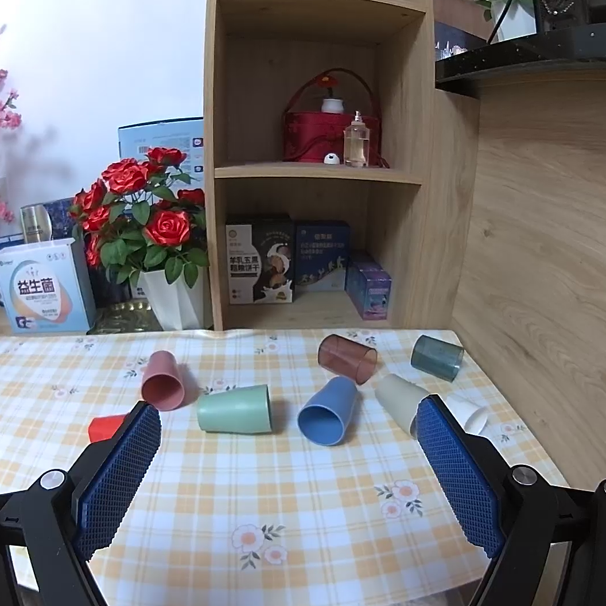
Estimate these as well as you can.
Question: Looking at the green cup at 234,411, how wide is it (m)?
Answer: about 0.06m

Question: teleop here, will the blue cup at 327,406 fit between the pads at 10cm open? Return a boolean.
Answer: true

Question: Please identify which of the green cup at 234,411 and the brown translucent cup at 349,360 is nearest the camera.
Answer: the green cup

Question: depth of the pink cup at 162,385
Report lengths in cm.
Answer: about 57cm

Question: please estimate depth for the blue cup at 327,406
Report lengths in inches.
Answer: about 18in

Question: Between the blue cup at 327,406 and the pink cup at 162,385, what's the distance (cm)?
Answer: about 28cm

